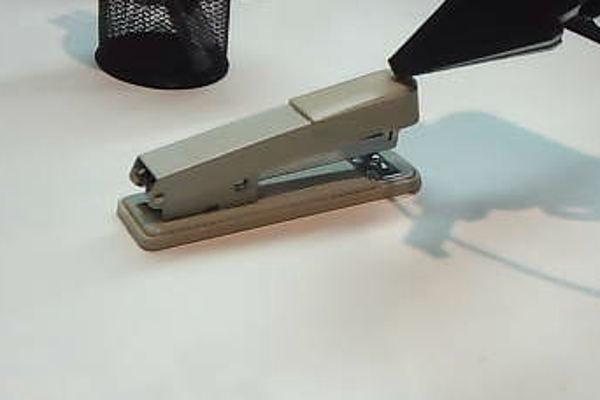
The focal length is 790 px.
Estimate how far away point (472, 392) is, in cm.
30.7
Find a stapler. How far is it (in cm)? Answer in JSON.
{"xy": [318, 153], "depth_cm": 38.1}
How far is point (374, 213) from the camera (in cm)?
40.2
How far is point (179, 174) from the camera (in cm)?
34.6
